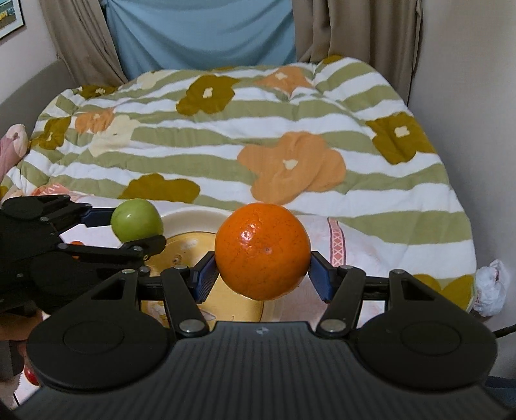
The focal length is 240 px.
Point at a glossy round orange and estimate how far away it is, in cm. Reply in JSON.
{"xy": [262, 244], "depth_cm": 11.8}
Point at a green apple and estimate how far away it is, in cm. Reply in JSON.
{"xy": [135, 219], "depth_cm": 19.4}
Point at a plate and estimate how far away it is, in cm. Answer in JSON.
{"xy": [190, 229], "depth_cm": 28.2}
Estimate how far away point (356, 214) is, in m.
0.498
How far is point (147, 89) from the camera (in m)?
1.021
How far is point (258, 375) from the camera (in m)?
0.041
